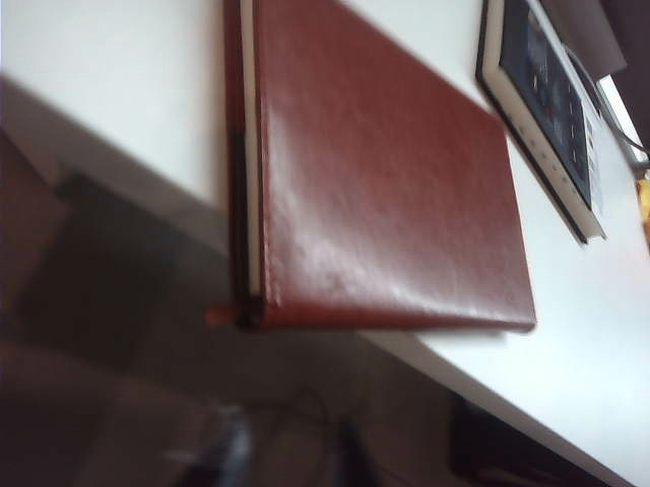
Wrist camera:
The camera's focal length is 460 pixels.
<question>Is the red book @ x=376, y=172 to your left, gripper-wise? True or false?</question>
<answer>False.</answer>
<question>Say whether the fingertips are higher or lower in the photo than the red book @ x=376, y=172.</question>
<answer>Lower.</answer>
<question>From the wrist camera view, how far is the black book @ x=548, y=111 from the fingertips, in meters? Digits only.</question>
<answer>0.419</answer>
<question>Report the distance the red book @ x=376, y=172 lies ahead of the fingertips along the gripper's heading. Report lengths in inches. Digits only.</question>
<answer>4.7</answer>
